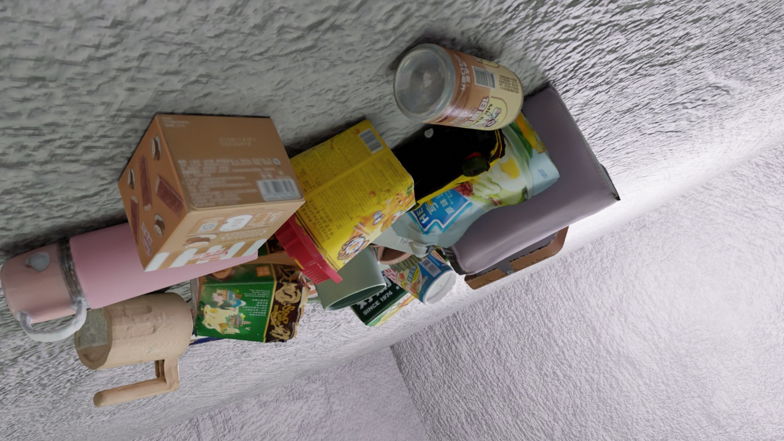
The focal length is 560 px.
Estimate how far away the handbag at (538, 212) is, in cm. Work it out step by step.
Edges: (445, 251), (602, 164)
Real size ≈ 20.6 cm
Size in the image = √((602 − 445)² + (251 − 164)²) = 179 px
Distance from the camera = focal length × real size ÷ size in the image = 560 × 20.6 ÷ 179 = 64.4 cm
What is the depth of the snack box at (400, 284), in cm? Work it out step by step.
Edges: (354, 313), (451, 266)
Real size ≈ 19.4 cm
Size in the image = √((451 − 354)² + (313 − 266)²) = 108 px
Distance from the camera = focal length × real size ÷ size in the image = 560 × 19.4 ÷ 108 = 100.6 cm
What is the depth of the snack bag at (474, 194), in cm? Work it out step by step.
Edges: (394, 249), (539, 138)
Real size ≈ 19.8 cm
Size in the image = √((539 − 394)² + (249 − 138)²) = 183 px
Distance from the camera = focal length × real size ÷ size in the image = 560 × 19.8 ÷ 183 = 60.6 cm
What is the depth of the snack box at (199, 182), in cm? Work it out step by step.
Edges: (119, 191), (302, 191)
Real size ≈ 13.8 cm
Size in the image = 302 − 119 = 183 px
Distance from the camera = focal length × real size ÷ size in the image = 560 × 13.8 ÷ 183 = 42.2 cm
